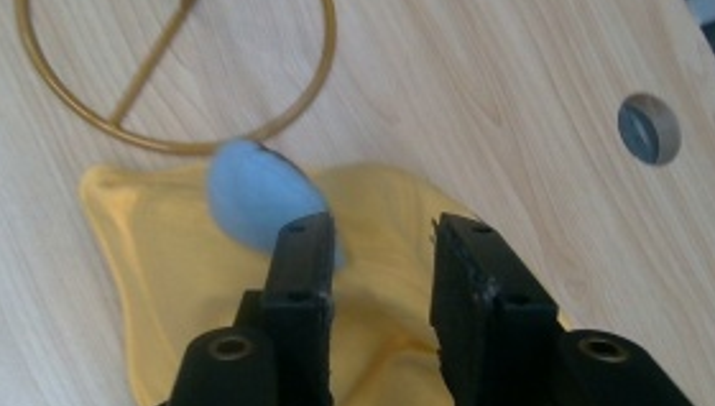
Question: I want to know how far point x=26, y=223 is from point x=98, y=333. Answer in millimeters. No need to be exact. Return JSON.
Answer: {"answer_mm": 60}

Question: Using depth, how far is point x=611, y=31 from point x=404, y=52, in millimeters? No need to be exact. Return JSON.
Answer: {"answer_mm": 152}

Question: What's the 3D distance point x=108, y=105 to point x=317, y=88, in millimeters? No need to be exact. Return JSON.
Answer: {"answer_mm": 107}

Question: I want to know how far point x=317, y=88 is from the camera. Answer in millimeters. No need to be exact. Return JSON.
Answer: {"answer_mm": 304}

